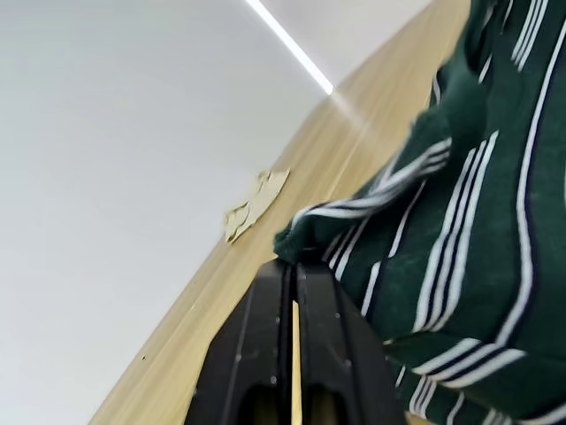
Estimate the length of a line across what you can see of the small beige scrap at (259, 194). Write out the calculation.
Physical size ≈ 21.5 cm
Endpoints: (224, 235), (279, 172)
Apparent size = √((279 − 224)² + (235 − 172)²) = 84 px
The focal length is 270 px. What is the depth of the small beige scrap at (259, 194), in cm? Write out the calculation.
Depth = focal length × physical size ÷ apparent size = 270 × 21.5 ÷ 84 = 69.1 cm
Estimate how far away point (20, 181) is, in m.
0.494
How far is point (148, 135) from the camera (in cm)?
62.2
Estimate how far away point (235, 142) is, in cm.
74.4
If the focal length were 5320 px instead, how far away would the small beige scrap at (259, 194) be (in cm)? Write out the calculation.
Depth = focal length × physical size ÷ apparent size = 5320 × 21.5 ÷ 84 = 1361.7 cm
